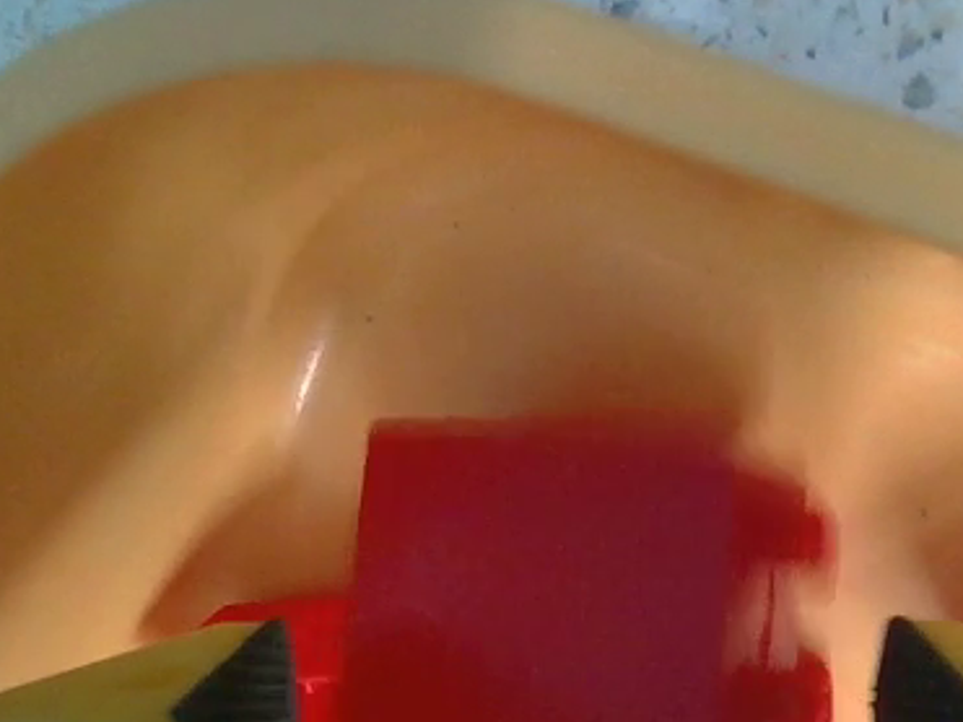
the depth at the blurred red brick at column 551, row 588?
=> 10.6 cm
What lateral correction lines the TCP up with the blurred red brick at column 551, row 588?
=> 0.3 cm to the left
